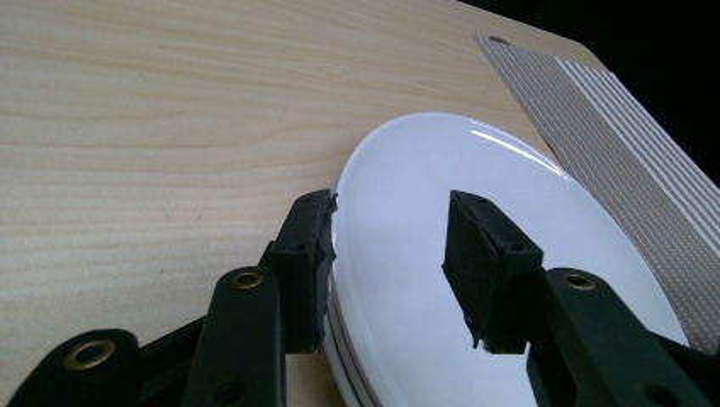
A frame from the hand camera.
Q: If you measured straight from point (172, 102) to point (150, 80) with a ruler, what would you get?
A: 1.7 cm.
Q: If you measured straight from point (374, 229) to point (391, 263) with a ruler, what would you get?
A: 1.8 cm.
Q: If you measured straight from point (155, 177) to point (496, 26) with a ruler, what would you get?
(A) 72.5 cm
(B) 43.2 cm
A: (B)
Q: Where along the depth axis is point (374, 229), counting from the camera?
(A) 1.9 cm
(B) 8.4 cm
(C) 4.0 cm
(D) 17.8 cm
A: (D)
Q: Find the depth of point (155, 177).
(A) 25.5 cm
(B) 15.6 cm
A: (B)
